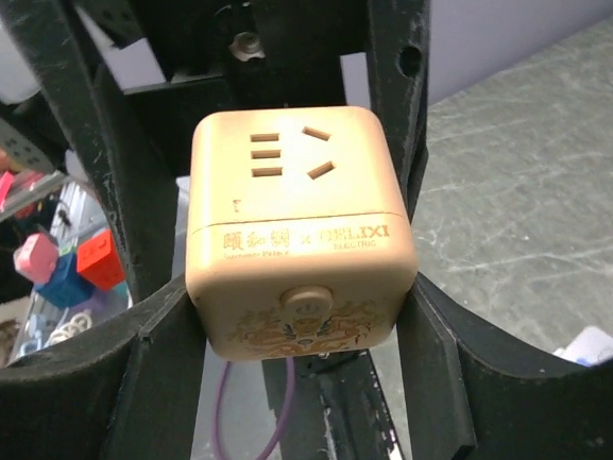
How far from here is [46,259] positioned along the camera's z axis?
28.19 inches

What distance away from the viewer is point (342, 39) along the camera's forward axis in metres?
0.168

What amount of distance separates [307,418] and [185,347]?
408 millimetres

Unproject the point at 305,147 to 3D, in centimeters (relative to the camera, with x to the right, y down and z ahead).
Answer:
(0.0, -2.3, 12.5)

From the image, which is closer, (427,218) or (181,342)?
(181,342)

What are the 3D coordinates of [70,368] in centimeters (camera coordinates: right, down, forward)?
(-3.6, 2.1, 7.2)

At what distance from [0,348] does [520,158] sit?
123.5 cm

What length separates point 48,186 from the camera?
119.0cm

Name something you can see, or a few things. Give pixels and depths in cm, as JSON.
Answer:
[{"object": "tan cube plug", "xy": [300, 232], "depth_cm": 11.0}]

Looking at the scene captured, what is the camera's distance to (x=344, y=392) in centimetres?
49.0

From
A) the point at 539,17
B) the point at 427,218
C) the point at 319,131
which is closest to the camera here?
the point at 319,131

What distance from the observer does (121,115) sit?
0.168 metres

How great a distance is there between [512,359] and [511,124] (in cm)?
63.6

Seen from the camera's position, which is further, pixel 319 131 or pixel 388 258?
pixel 319 131

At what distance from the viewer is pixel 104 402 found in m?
0.077

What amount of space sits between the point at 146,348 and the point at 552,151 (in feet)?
1.971

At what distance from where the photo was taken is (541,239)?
500mm

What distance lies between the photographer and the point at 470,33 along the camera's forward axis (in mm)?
690
